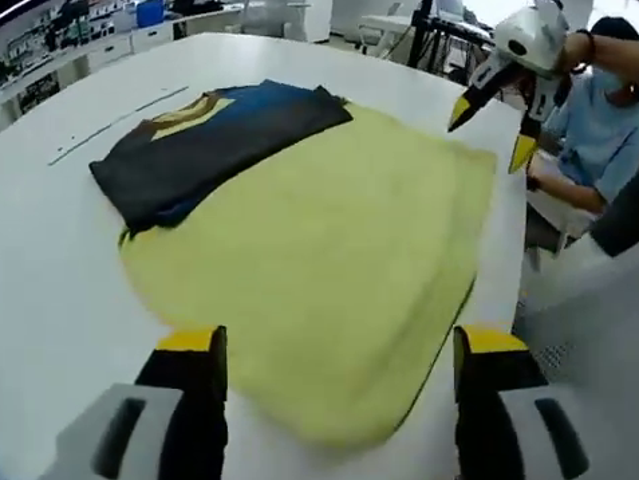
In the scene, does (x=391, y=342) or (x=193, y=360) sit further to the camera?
(x=391, y=342)

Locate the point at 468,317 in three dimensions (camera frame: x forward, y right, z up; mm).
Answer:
(180, 106, -58)

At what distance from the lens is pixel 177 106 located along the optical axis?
371 mm

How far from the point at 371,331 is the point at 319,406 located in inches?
2.27

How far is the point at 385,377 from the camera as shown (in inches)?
5.90

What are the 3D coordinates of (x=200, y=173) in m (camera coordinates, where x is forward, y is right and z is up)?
(0.253, -0.117, 0.062)

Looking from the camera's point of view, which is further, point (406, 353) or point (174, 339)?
point (406, 353)

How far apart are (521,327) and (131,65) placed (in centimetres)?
102.3

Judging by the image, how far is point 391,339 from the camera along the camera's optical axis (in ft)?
0.545

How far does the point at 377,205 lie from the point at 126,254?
21.9cm

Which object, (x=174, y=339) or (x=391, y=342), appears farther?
(x=391, y=342)

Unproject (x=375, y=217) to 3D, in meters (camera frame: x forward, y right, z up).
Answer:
(0.234, 0.047, 0.018)

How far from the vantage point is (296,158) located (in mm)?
283

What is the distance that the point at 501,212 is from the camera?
254 mm

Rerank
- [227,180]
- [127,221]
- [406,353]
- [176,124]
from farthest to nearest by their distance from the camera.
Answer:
[176,124]
[227,180]
[127,221]
[406,353]

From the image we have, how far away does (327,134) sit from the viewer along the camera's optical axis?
1.050ft

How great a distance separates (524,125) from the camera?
0.233 meters

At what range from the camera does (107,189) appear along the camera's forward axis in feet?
0.770

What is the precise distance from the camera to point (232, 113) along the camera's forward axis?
1.121 feet

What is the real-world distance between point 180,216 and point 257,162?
10.0 cm

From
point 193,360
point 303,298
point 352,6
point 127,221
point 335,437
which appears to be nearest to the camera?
point 193,360

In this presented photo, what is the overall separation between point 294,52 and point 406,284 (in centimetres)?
65.1

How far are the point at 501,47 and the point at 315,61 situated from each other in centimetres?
44.4
